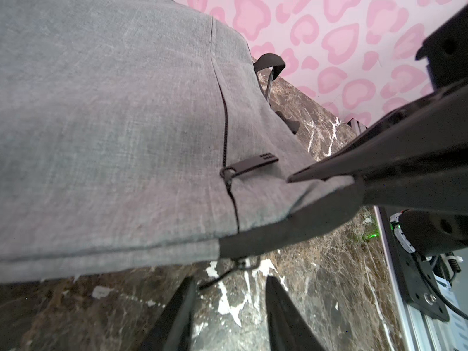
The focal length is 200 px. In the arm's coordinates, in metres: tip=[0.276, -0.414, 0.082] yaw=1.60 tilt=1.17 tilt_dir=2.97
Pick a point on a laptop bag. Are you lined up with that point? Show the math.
Laptop bag: pixel (93, 137)
Going straight down, the gripper lands at: (193, 303)
Gap right in the image ~ -0.076 m
Gap up in the image ~ 0.047 m
Image right, in the arm's axes = (cos(yaw), sin(yaw)) = (cos(1.60), sin(1.60)) = (-0.029, 1.000)
Image up, in the arm's axes = (-sin(yaw), cos(yaw)) = (-1.000, -0.029)
Move = gap right * image right + gap up * image up = -0.076 * (-0.029, 1.000) + 0.047 * (-1.000, -0.029) = (-0.045, -0.077) m
New position = tip + move = (0.276, -0.414) + (-0.045, -0.077) = (0.231, -0.491) m
Distance to move = sqrt((-0.045)**2 + (-0.077)**2) = 0.089 m
Lined up (within 0.02 m)? 0.089 >= 0.02, so no
